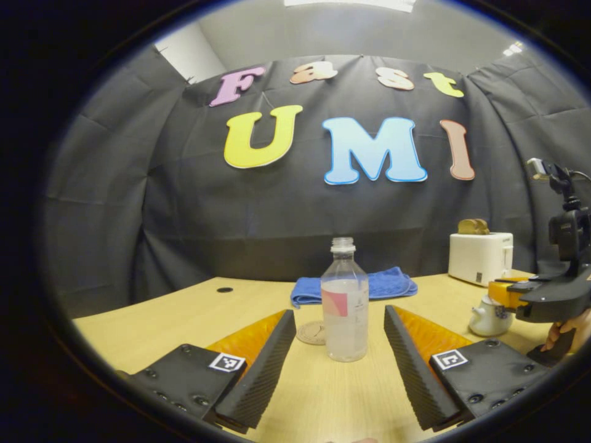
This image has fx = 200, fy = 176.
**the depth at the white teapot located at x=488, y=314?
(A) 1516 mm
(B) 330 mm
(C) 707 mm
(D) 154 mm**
(D)

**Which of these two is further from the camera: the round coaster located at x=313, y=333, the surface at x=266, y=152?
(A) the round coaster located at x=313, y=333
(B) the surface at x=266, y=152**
(B)

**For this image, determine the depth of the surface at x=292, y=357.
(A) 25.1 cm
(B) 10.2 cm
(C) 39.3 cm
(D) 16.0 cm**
(A)

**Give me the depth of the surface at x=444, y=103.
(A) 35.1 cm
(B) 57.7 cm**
(B)

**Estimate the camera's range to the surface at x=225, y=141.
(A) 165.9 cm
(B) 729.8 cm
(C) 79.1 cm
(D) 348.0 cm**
(C)

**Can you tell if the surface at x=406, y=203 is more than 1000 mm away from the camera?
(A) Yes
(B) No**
(B)

